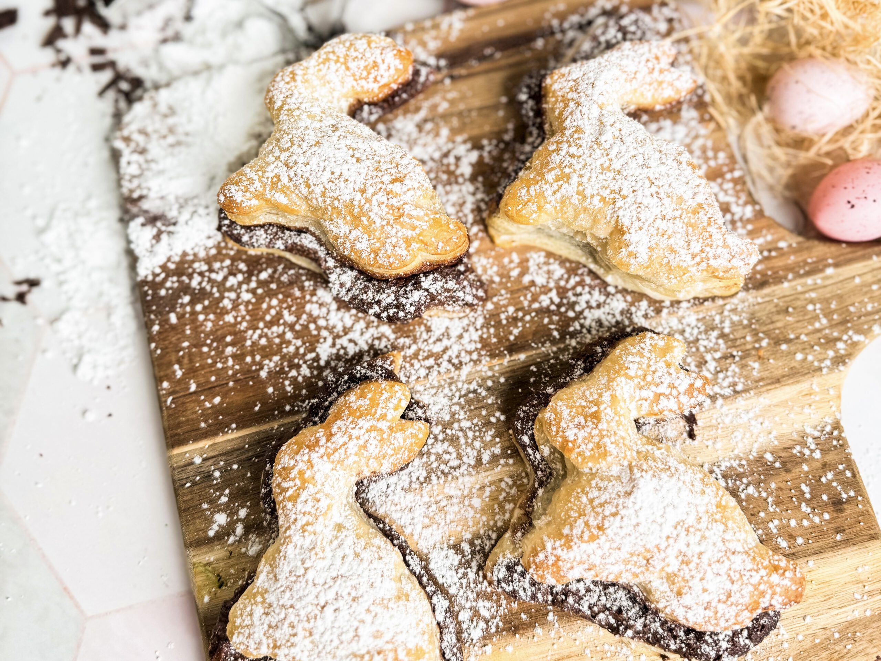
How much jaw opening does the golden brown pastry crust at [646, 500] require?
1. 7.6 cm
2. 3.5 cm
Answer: 1
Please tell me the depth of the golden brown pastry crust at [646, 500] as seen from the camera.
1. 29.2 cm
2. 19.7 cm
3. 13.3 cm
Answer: 2
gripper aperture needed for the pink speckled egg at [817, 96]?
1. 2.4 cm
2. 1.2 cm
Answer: 1
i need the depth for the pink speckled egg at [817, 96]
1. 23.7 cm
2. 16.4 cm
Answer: 1
